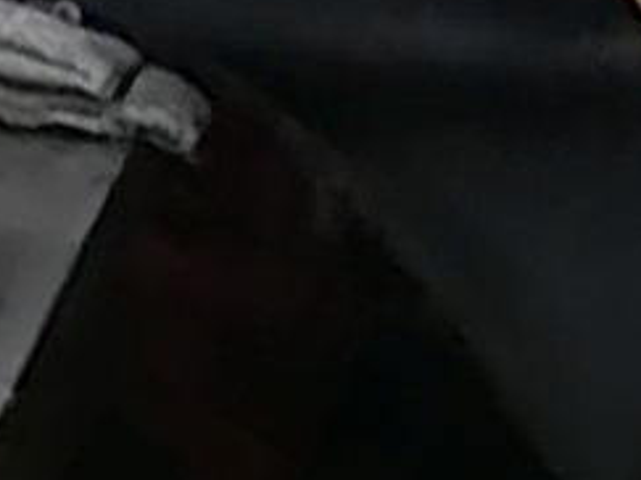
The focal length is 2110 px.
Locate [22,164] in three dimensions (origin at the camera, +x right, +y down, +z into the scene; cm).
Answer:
(-13.8, -3.5, 98.7)

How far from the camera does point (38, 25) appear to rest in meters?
0.958

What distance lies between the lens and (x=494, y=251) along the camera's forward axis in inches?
43.78

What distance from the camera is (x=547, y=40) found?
0.979 meters

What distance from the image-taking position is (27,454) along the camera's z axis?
1.237m

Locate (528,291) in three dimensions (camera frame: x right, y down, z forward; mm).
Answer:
(111, 27, 1124)

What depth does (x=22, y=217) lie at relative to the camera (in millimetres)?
1008

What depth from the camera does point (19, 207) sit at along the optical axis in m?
1.002

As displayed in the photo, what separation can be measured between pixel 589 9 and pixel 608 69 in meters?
0.034

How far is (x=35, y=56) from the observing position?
95.9cm

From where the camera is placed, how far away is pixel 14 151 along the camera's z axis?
0.984 metres

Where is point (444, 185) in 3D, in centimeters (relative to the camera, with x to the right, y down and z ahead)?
(6.4, -2.8, 108.4)

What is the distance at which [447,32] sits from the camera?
38.95 inches
